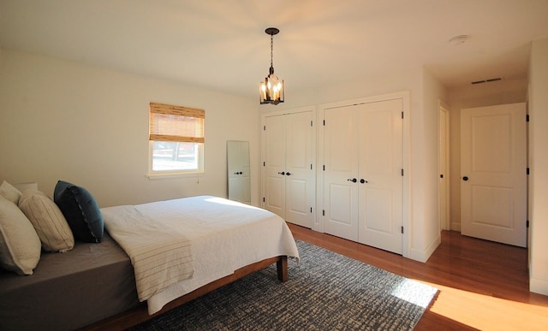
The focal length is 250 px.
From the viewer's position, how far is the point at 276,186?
4.74 meters

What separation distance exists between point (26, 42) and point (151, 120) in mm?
1438

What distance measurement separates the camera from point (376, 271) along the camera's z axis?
2.71 meters

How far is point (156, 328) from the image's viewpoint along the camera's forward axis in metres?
1.81

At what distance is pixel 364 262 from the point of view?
116 inches

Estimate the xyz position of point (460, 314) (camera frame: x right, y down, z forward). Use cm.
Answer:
(151, 121, 202)

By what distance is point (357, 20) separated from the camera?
200 centimetres

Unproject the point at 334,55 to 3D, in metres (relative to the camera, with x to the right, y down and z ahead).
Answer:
(0.66, -1.21, 2.72)

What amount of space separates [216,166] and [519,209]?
4.57 metres

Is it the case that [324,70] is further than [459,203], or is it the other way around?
[459,203]

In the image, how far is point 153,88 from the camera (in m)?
3.58

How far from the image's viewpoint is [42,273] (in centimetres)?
132

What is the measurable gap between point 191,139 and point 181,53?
157cm

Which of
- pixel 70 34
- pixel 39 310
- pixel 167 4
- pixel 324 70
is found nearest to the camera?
pixel 39 310

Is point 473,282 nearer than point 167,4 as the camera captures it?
No

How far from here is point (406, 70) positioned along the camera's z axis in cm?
312

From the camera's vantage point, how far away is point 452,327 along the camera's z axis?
186 centimetres

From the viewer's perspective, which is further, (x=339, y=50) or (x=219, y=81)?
(x=219, y=81)

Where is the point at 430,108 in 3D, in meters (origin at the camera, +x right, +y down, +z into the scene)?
(2.04, -0.75, 3.23)

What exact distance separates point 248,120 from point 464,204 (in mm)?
3915

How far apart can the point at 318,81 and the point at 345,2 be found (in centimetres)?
198

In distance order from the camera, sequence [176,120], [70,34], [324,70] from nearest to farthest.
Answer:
[70,34] → [324,70] → [176,120]

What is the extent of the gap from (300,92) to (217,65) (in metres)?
1.68
